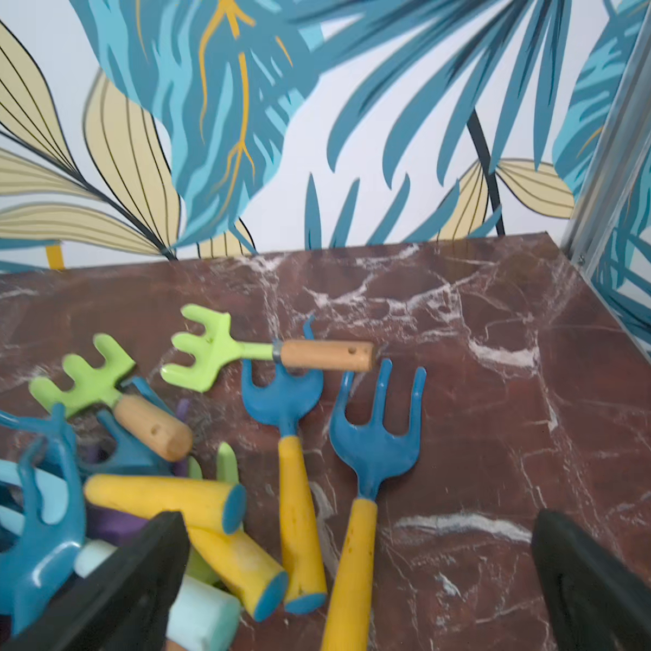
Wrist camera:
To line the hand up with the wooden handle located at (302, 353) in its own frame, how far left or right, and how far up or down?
You'd move 4.8 centimetres to the left and 7.5 centimetres down.
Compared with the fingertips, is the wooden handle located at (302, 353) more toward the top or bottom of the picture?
The wooden handle located at (302, 353) is nearer the top of the picture than the fingertips.
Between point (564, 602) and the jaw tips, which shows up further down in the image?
Point (564, 602) is further down in the image.
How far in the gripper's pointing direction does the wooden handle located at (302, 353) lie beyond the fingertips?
Approx. 20.3 centimetres.
